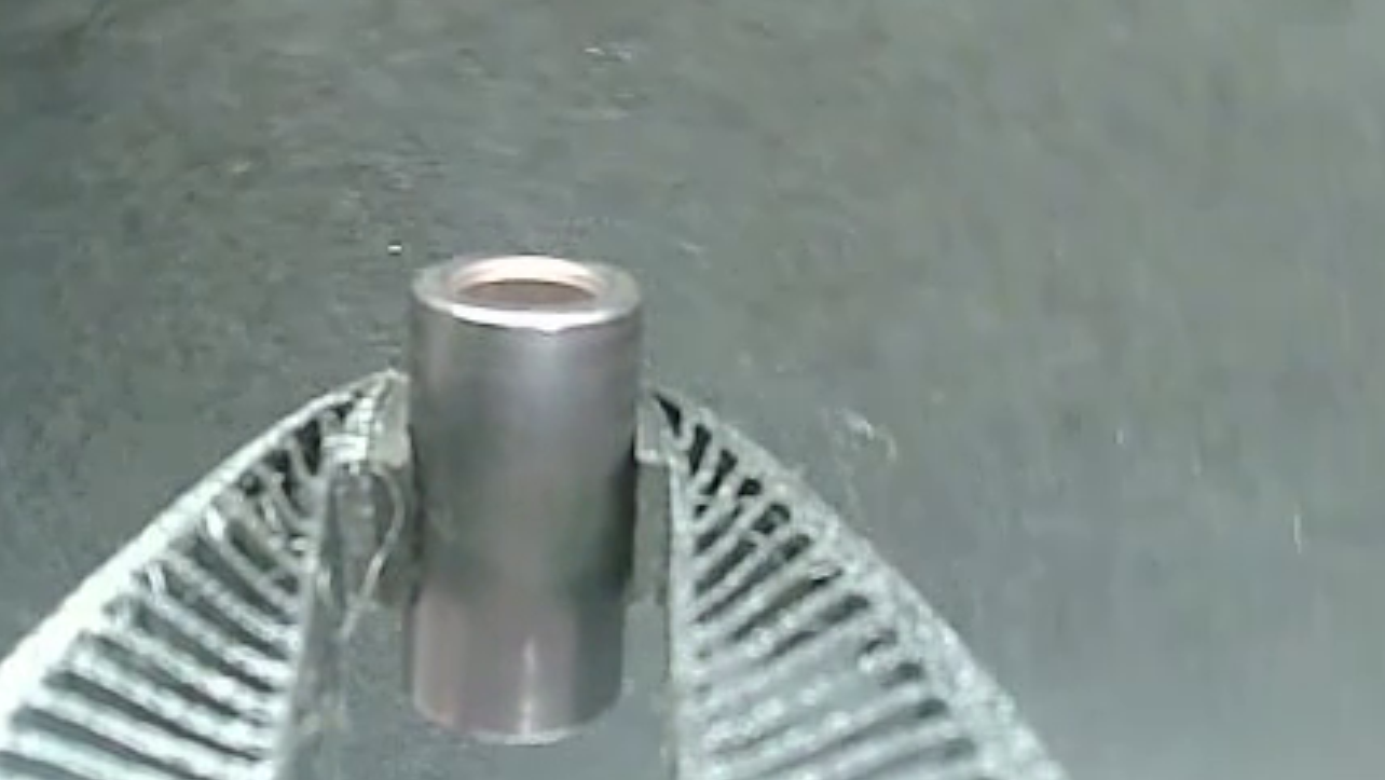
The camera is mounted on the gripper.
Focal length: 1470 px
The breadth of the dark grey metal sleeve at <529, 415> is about 1.7 centimeters.
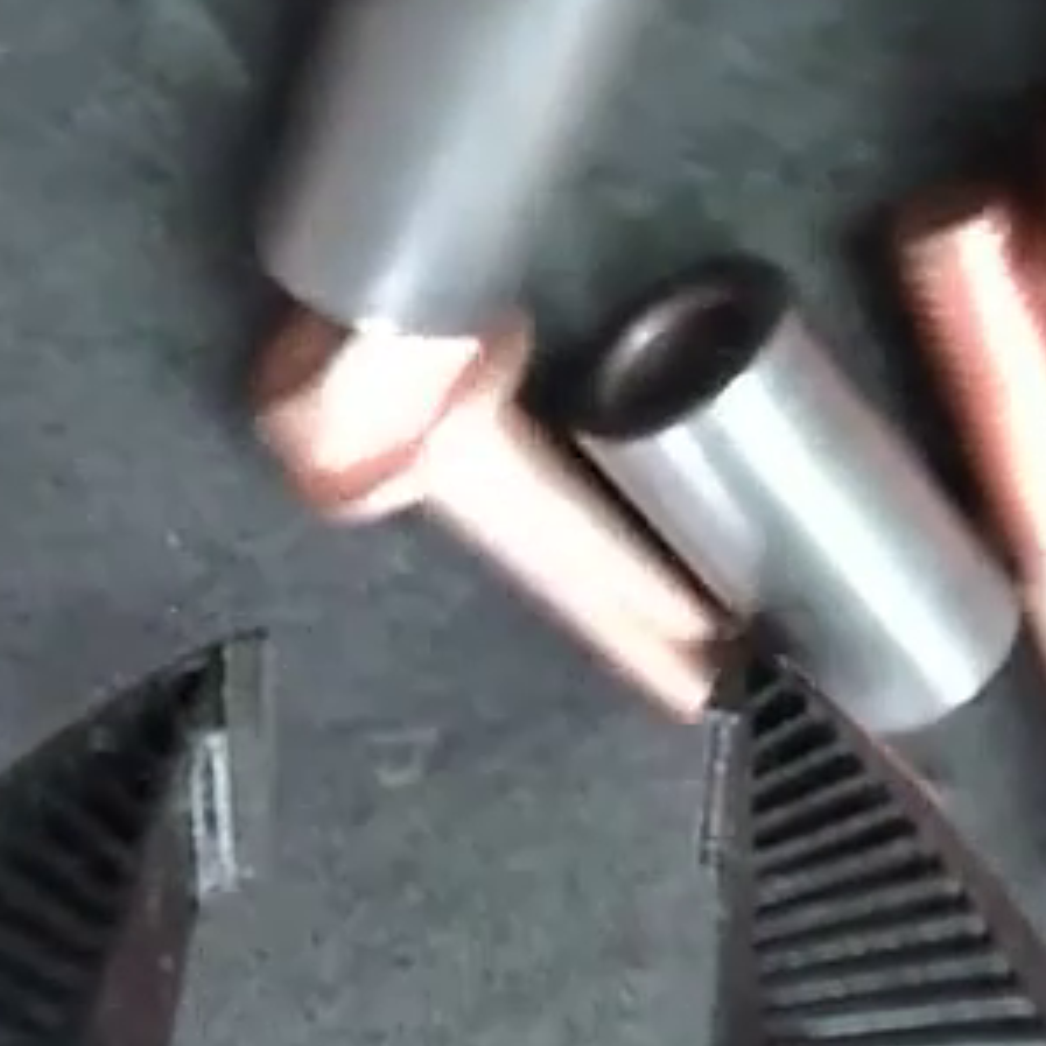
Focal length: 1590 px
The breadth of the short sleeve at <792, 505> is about 1.9 centimeters.
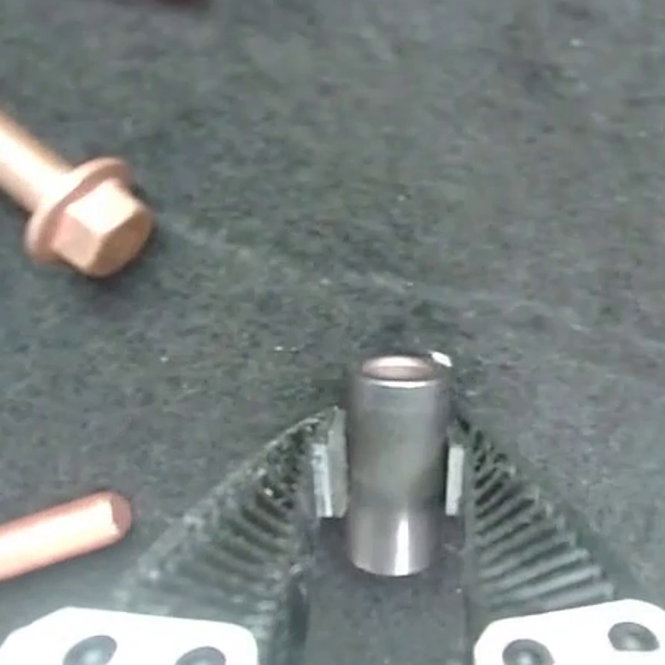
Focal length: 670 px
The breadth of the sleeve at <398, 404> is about 1.6 centimeters.
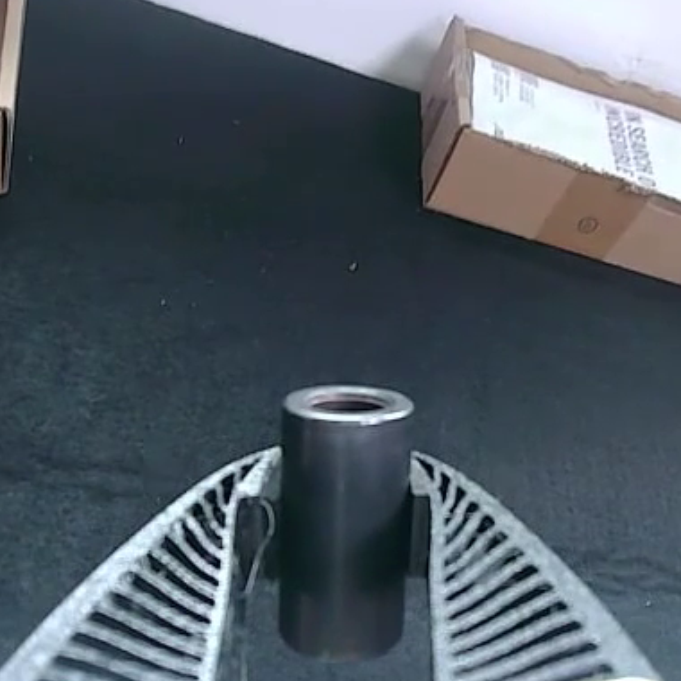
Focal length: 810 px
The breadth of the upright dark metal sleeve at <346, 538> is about 2.0 centimeters.
